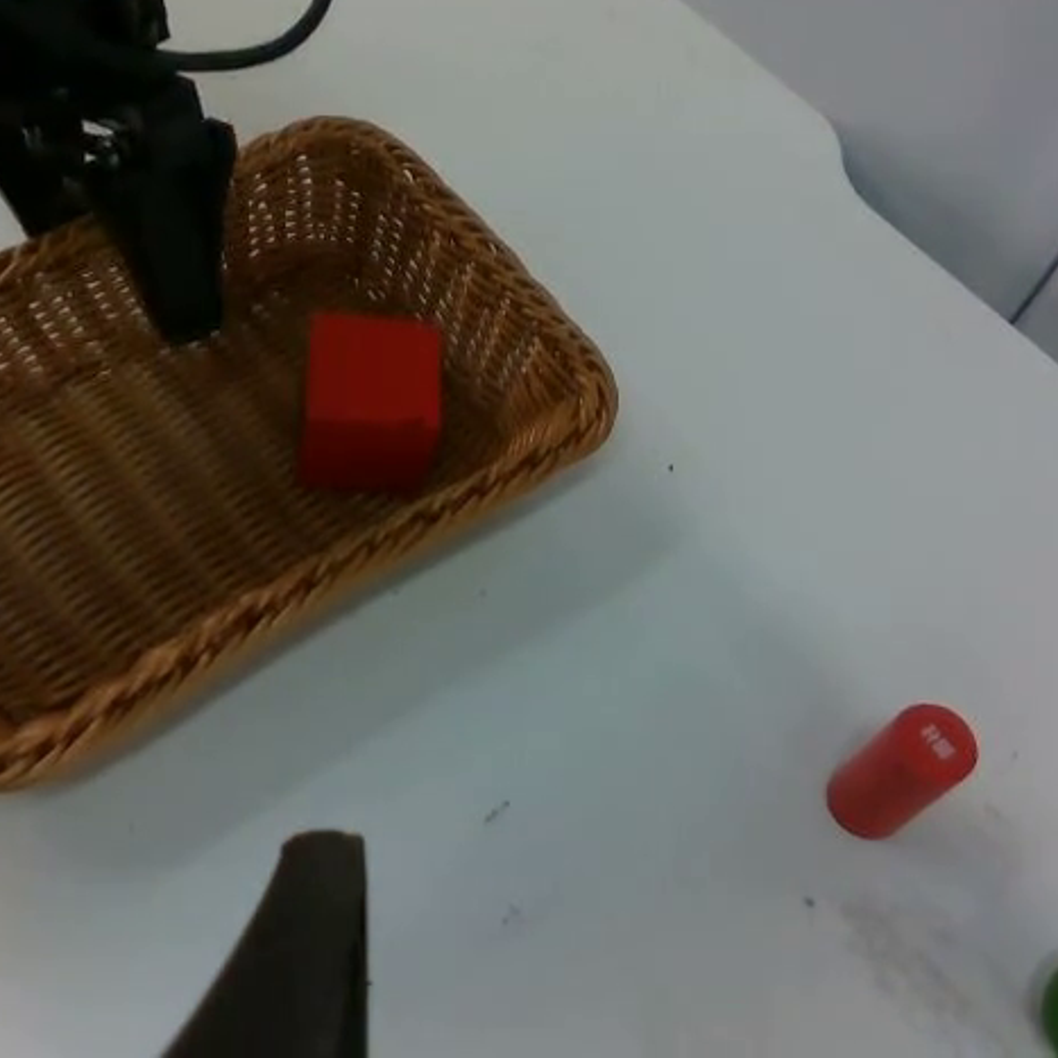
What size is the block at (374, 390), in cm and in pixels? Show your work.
True size ≈ 6.6 cm
Endpoints: (365, 489), (381, 318)
Size in the image = sqrt((381 - 365)^2 + (489 - 318)^2) = 172 px
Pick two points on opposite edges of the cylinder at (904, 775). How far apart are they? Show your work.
True size ≈ 2.8 cm
Endpoints: (875, 738), (928, 806)
Size in the image = sqrt((928 - 875)^2 + (806 - 738)^2) = 86 px
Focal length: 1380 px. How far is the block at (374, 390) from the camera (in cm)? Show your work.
Depth = focal length * true size / size in the image = 1380 * 6.6 / 172 = 53.0 cm
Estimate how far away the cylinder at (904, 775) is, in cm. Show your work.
Depth = focal length * true size / size in the image = 1380 * 2.8 / 86 = 44.9 cm
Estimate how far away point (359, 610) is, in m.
0.533
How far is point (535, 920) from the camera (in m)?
0.477
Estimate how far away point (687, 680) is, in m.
0.530
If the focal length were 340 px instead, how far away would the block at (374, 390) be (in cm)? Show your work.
Depth = focal length * true size / size in the image = 340 * 6.6 / 172 = 13.0 cm
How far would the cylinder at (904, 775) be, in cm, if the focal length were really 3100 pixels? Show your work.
Depth = focal length * true size / size in the image = 3100 * 2.8 / 86 = 100.9 cm
